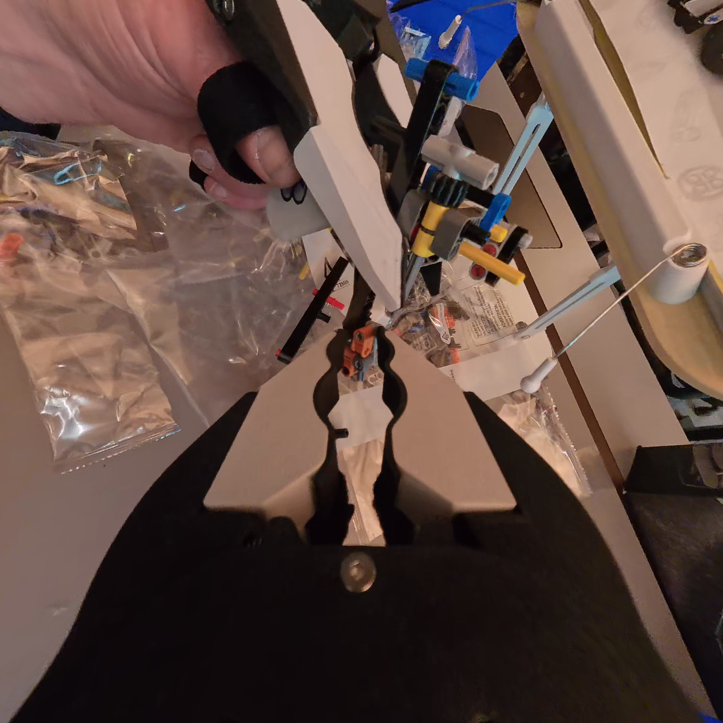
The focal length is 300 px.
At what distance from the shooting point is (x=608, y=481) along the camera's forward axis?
322 millimetres

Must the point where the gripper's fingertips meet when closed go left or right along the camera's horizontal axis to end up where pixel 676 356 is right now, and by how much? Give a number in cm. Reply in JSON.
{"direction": "right", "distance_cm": 15.4}

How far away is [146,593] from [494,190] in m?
0.374

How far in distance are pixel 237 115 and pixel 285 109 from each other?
2.0 cm

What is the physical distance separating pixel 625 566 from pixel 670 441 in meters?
0.187

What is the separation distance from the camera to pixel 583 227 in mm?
1398

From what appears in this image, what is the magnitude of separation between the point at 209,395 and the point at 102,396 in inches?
2.31

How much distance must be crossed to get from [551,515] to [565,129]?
0.243 m

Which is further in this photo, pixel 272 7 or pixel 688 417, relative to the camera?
pixel 688 417

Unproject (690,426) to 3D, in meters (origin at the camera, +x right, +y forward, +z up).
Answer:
(1.729, 1.592, -0.343)

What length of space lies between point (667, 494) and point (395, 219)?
0.378m

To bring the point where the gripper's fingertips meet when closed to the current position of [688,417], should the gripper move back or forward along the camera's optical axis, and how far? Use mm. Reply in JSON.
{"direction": "forward", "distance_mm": 1484}

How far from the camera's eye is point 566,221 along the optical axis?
0.461 meters

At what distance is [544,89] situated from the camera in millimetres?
208

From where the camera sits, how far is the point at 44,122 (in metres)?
0.161

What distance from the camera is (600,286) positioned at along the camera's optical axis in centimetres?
21.4

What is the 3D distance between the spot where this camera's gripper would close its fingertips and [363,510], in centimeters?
14.3

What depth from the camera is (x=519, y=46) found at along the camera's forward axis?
1.909 meters

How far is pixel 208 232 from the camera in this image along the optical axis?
239 millimetres

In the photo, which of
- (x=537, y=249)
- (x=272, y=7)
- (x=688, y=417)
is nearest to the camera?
(x=272, y=7)

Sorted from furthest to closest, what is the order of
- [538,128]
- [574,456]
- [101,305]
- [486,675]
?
[574,456]
[538,128]
[101,305]
[486,675]

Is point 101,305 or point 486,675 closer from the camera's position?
point 486,675

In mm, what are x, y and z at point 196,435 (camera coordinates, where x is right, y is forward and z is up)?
(-108, 199, -49)

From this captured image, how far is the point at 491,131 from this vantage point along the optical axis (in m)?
0.464

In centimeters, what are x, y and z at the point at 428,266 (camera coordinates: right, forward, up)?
(3.1, 14.1, 4.4)

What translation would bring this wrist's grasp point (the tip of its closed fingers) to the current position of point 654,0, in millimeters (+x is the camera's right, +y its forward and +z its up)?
(154, 7, 175)

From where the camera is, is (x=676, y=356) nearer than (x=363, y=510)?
Yes
